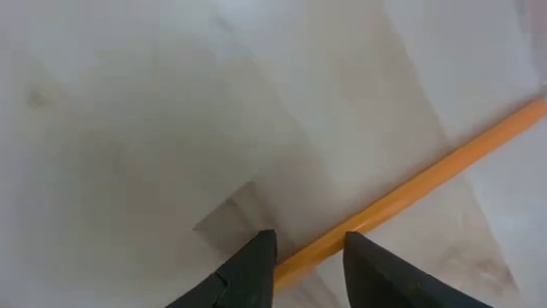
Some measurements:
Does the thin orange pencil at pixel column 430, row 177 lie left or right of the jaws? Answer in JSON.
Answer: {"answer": "right"}
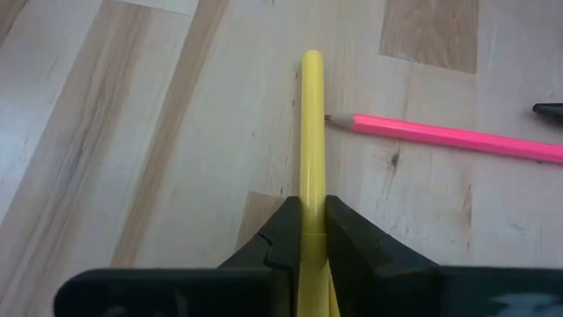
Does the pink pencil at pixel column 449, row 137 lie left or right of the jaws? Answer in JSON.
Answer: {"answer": "right"}
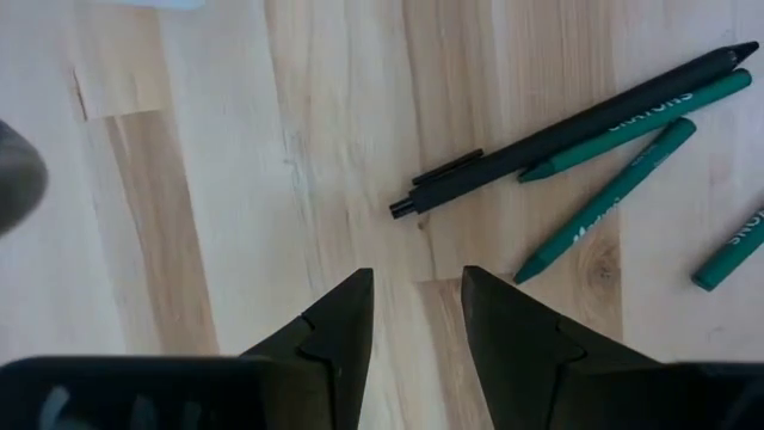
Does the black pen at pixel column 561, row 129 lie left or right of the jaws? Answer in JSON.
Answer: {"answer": "right"}
